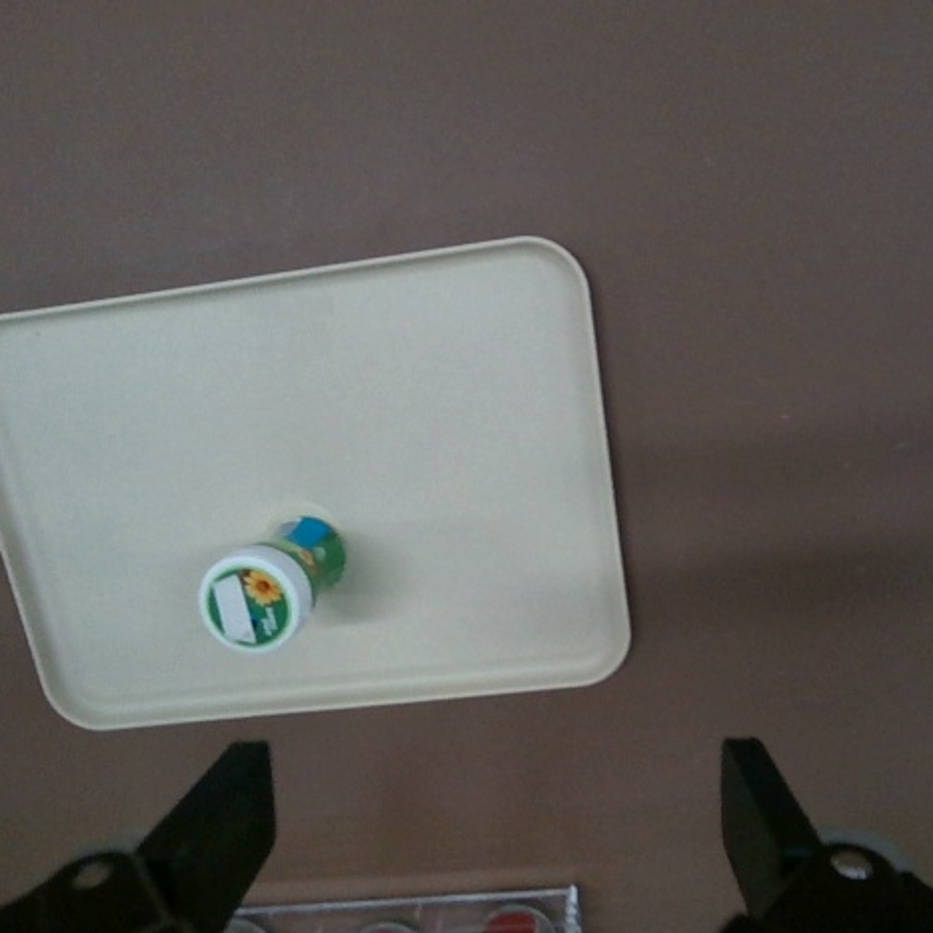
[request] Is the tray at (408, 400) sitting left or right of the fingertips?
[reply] left
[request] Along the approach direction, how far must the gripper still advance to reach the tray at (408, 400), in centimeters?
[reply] 30.5 centimeters
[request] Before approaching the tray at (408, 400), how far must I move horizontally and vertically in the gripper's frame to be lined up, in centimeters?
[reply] left by 7.4 centimeters, up by 6.2 centimeters
